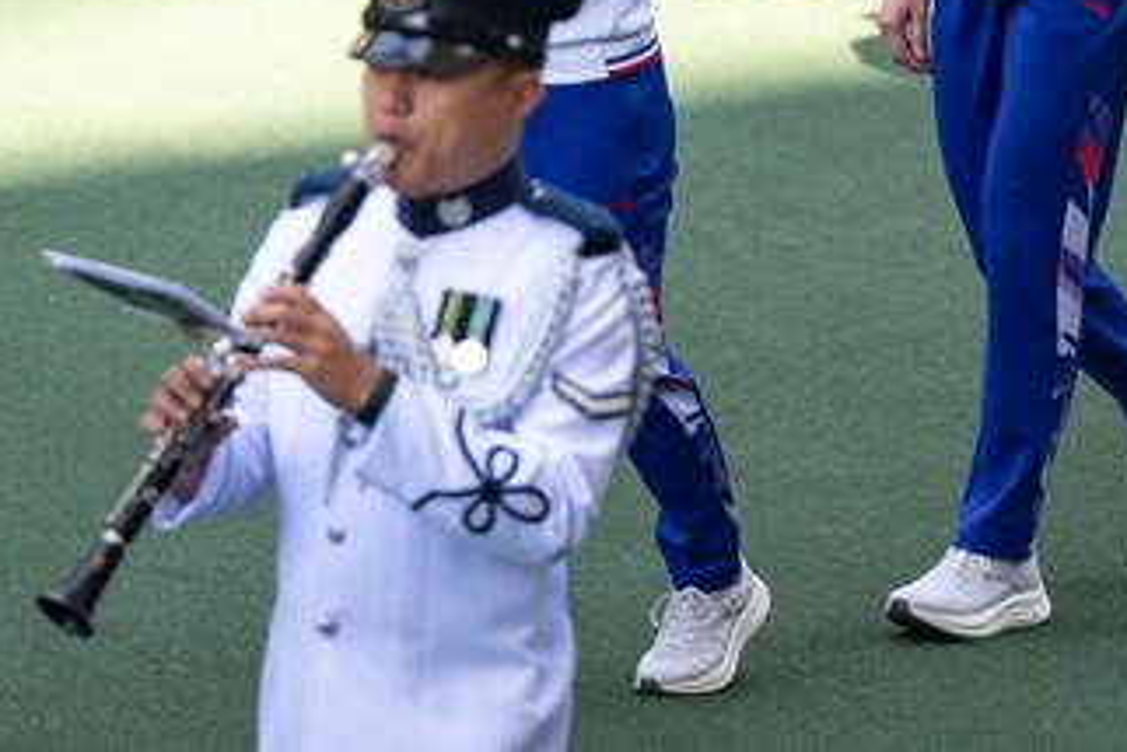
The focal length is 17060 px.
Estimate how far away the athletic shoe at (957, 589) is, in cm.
2262.2
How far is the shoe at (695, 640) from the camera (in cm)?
2293.7
